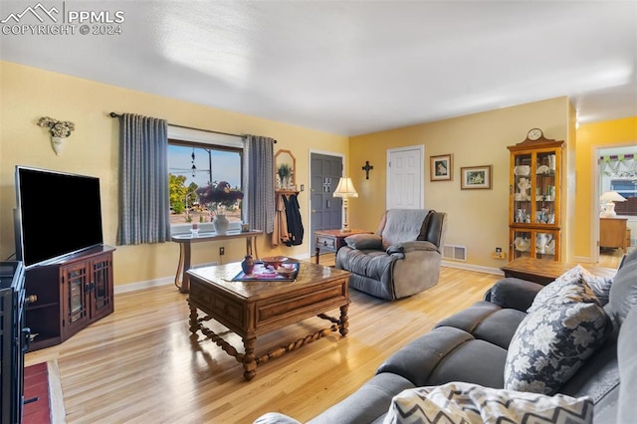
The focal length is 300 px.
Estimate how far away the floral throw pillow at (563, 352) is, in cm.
86.9
